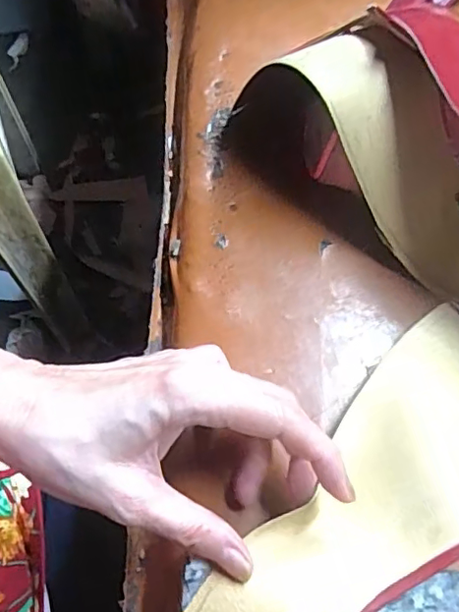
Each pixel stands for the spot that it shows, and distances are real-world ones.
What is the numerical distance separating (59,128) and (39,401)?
3.550ft

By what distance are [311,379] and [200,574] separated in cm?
11.2

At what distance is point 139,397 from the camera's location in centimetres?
21.7

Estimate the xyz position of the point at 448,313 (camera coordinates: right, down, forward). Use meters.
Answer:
(0.115, 0.005, 0.310)

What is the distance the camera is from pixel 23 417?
21.3 cm

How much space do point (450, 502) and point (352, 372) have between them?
3.19 inches

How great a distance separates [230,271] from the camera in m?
0.326

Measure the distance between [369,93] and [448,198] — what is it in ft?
0.245

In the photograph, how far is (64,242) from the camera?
3.305 ft

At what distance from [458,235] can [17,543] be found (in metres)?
0.328

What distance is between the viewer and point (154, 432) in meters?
0.219

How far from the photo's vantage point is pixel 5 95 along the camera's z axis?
0.920 metres

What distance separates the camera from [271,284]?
32.3 cm

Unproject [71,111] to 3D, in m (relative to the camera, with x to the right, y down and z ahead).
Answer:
(-0.342, -0.412, 1.194)

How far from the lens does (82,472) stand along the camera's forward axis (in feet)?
0.693

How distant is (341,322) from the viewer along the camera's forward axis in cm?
31.6

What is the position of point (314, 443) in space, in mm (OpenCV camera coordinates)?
(32, 54, 223)
